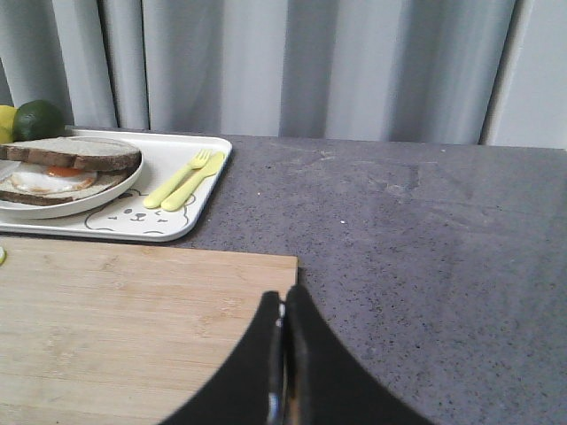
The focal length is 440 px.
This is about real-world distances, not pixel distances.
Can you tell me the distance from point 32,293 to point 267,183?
11.93 inches

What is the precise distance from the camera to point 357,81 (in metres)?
0.690

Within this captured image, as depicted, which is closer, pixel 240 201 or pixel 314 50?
pixel 240 201

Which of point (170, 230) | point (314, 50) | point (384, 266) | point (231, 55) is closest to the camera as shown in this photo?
point (384, 266)

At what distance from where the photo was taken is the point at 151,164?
2.029ft

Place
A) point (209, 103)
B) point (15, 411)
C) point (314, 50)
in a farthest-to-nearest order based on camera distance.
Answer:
point (209, 103)
point (314, 50)
point (15, 411)

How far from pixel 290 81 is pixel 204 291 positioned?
42.9 centimetres

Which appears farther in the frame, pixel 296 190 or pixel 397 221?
pixel 296 190

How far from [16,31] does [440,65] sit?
0.660 m

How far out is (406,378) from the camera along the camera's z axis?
0.323 metres

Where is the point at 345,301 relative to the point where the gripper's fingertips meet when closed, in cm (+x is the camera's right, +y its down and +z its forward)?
(5.5, 5.7, 27.4)

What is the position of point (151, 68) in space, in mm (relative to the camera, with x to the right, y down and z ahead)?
(-206, -213, 698)

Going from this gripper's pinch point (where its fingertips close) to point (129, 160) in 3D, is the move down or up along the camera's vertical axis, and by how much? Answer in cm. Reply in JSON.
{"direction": "up", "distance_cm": 8.3}

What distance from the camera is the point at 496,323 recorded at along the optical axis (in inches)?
14.59

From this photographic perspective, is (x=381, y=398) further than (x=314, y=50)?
No

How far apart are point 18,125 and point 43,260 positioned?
0.306m

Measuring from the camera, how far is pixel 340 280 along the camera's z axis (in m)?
0.415

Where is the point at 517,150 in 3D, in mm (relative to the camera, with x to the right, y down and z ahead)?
(367, -80, 681)

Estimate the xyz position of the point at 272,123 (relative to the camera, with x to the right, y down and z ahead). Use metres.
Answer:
(-0.014, -0.135, 0.745)

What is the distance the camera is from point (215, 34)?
704 mm

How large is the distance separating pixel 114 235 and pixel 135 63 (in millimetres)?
349

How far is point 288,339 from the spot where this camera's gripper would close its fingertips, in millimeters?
28

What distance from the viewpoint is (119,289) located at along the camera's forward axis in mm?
377

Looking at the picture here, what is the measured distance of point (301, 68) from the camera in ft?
2.262

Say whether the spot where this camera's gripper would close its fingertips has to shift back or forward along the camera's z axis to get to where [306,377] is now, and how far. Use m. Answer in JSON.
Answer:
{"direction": "back", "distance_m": 0.044}

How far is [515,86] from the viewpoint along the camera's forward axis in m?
0.648

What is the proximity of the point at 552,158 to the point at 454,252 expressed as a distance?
12.88 inches
